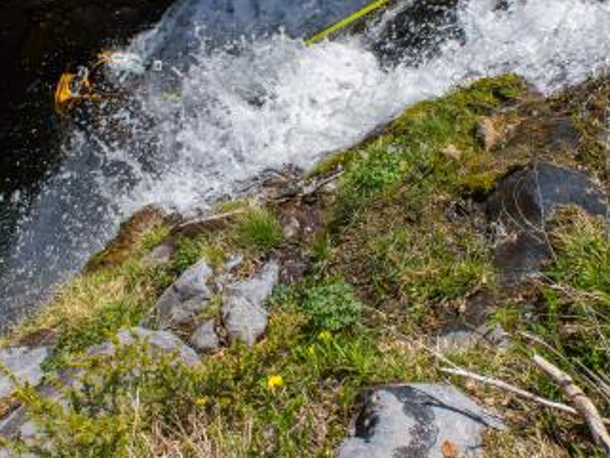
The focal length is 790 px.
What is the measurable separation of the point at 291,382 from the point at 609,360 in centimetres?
113

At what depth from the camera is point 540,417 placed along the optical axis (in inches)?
107

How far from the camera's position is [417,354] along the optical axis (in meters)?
2.97

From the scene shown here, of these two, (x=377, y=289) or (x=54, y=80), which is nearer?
(x=377, y=289)

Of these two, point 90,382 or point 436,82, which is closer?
point 90,382

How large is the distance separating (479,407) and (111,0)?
180 inches

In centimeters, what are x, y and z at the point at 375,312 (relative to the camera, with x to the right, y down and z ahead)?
(29, 33, 324)

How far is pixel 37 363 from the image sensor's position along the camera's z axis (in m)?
4.08

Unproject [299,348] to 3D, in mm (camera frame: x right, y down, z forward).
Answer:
(-21, 458, 3125)

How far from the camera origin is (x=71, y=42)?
6.19 m

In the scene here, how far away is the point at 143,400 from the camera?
119 inches

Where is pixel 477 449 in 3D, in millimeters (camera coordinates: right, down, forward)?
(562, 706, 2625)

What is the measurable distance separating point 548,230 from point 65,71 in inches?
174

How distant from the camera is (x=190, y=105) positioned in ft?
18.2

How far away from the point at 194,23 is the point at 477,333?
12.4 ft

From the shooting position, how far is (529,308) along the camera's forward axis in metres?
3.08

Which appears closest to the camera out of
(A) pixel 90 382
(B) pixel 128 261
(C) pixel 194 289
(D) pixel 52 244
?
(A) pixel 90 382

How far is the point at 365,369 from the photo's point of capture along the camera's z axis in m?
2.94

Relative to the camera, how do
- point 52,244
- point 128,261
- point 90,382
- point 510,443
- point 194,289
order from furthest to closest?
point 52,244 > point 128,261 > point 194,289 > point 90,382 > point 510,443

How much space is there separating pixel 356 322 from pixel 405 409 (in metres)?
0.54

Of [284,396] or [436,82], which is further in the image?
[436,82]

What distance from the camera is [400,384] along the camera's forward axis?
2.83 meters

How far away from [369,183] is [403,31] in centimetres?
165
